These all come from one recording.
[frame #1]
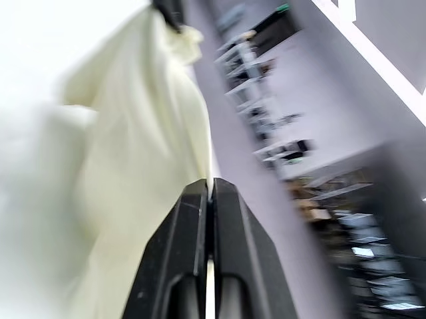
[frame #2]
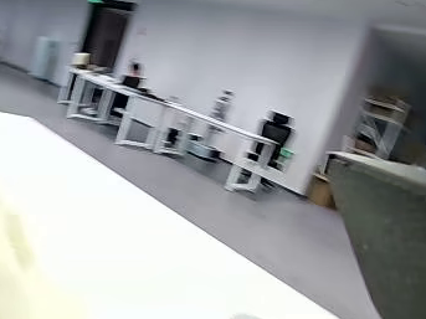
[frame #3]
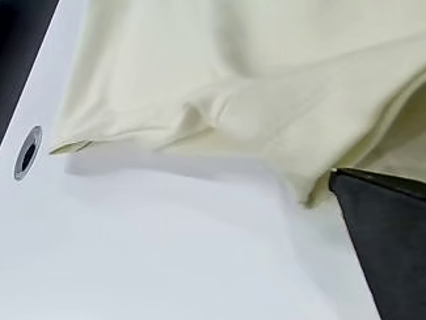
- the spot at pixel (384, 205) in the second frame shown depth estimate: 82mm.
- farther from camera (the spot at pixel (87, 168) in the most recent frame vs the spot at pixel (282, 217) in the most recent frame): The spot at pixel (87, 168) in the most recent frame.
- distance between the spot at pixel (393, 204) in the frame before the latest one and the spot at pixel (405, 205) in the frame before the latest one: 3mm.
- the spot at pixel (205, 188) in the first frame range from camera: 81mm.
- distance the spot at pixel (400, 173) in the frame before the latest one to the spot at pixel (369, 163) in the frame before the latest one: 11mm.
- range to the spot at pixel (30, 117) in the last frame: 488mm.
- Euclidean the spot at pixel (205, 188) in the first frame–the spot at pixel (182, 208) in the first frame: 16mm.
